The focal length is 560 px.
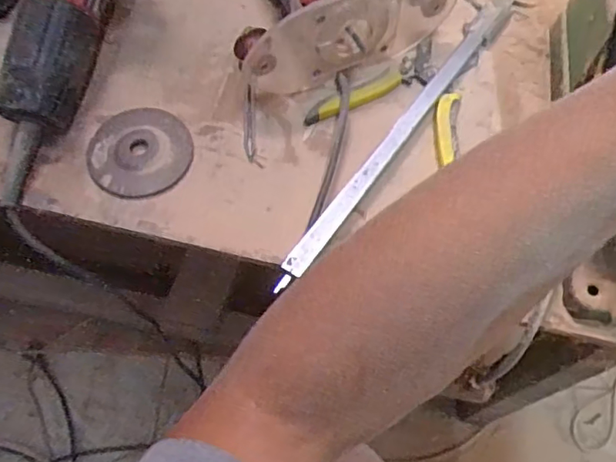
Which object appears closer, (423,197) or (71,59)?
(423,197)

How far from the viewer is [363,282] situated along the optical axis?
21.3 centimetres

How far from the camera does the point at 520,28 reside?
53.9 centimetres

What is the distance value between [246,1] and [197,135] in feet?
0.524

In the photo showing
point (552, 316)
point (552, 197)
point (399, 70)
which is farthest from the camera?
point (399, 70)

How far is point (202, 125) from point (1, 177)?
0.561 ft

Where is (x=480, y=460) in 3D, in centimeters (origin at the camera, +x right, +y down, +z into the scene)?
(31.7, 41.9, 102.6)

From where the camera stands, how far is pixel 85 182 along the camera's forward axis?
454mm

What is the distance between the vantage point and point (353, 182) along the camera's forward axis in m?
0.454

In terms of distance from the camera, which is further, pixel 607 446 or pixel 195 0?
pixel 607 446

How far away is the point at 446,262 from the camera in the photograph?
204mm

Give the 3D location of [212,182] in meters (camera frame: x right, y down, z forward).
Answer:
(-0.080, -0.041, 0.469)

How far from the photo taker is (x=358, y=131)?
1.605 feet

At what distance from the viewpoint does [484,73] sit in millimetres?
521

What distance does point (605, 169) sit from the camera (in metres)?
0.185

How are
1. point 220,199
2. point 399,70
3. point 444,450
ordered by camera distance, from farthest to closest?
point 444,450 → point 399,70 → point 220,199

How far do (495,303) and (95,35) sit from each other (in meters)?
0.446

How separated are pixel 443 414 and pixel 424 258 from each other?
2.910 ft

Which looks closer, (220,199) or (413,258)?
(413,258)

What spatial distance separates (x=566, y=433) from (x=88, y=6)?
1046 millimetres

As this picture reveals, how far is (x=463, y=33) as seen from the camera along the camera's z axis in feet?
1.764

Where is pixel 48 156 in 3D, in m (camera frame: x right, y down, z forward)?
(-0.221, -0.063, 0.476)
